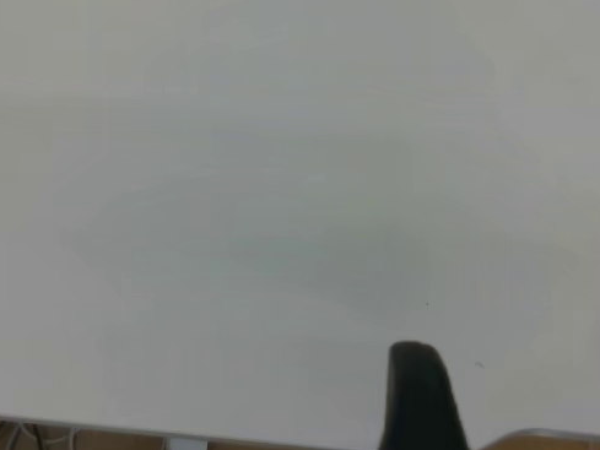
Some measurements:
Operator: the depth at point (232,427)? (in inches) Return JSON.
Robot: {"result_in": 18.2}
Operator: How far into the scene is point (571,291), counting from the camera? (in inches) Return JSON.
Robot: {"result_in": 19.6}
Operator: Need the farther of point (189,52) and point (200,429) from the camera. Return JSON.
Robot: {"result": "point (189,52)"}
